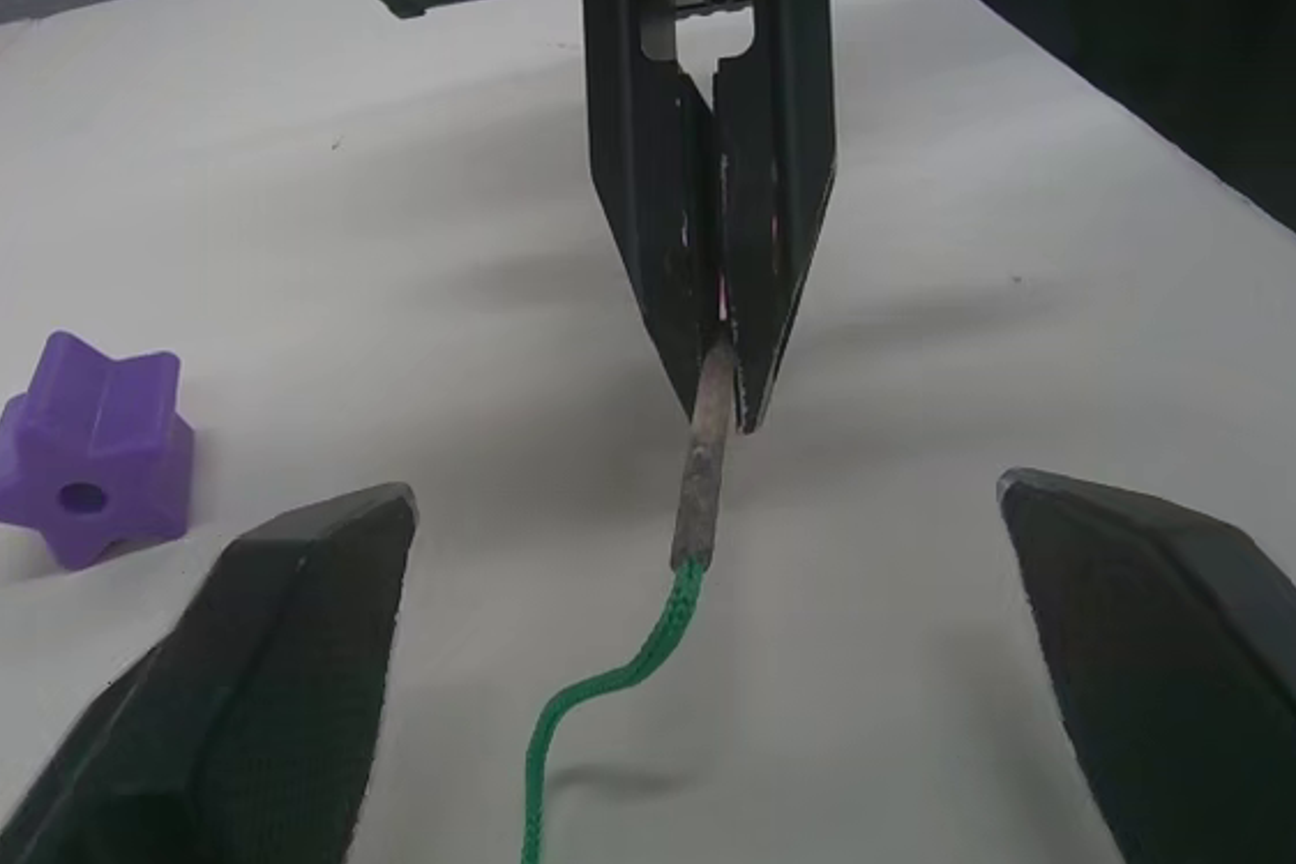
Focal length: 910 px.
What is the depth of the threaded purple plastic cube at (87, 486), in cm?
16.4
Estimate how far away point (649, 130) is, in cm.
12.0
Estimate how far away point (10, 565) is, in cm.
17.1
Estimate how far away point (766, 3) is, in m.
0.118
